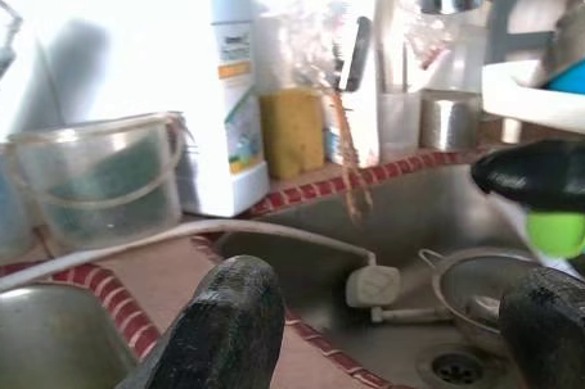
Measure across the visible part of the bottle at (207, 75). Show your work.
Physical size ≈ 6.4 cm
Edge pixels: (178, 78), (253, 72)
Size in the image = sqrt((253 - 178)^2 + (78 - 72)^2) = 75 px
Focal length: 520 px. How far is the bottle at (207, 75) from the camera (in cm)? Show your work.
Depth = focal length * physical size / size in the image = 520 * 6.4 / 75 = 44.4 cm
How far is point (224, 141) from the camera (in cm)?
43.5
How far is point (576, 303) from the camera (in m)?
0.082
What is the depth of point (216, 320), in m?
0.074
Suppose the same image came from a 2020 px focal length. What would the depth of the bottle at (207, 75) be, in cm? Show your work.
Depth = focal length * physical size / size in the image = 2020 * 6.4 / 75 = 172.4 cm
